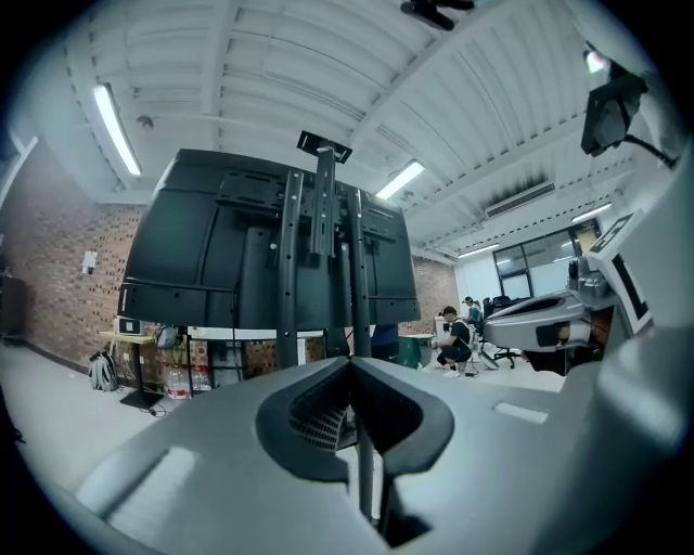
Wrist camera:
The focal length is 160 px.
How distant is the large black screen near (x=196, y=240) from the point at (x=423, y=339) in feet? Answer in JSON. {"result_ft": 10}
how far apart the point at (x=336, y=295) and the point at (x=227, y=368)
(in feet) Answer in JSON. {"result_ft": 6}
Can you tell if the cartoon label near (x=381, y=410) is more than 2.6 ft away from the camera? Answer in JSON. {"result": null}
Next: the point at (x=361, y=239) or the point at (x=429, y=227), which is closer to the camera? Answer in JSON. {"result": "point at (x=361, y=239)"}
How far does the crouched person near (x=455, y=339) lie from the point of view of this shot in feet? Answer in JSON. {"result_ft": 7}
